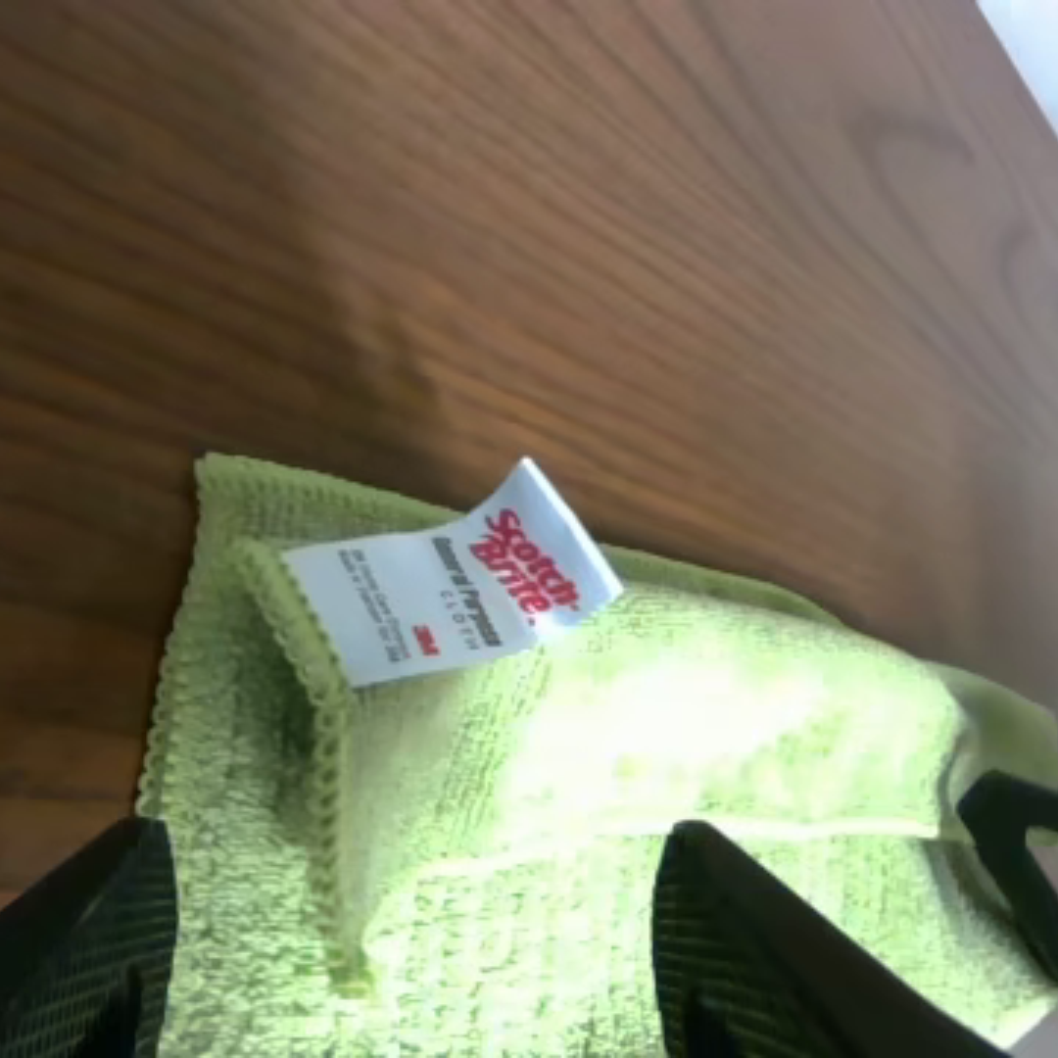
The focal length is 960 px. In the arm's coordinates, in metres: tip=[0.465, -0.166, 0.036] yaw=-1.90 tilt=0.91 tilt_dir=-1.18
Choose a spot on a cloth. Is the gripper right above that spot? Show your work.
Cloth: pixel (421, 821)
Where the gripper would land: (191, 809)
Error right in the image ~ 0.029 m
Error up in the image ~ -0.004 m
Image right, in the arm's axes = (cos(yaw), sin(yaw)) = (cos(-1.90), sin(-1.90)) = (-0.323, -0.946)
Image up, in the arm's axes = (-sin(yaw), cos(yaw)) = (0.946, -0.323)
Move = error right * image right + error up * image up = 0.029 * (-0.323, -0.946) + (-0.004) * (0.946, -0.323) = (-0.013, -0.026) m
Goal = tip + move = (0.465, -0.166) + (-0.013, -0.026) = (0.452, -0.192) m
Length of the move = sqrt((-0.013)**2 + (-0.026)**2) = 0.029 m
Lined up (within 0.02 m)? 0.029 >= 0.02, so no
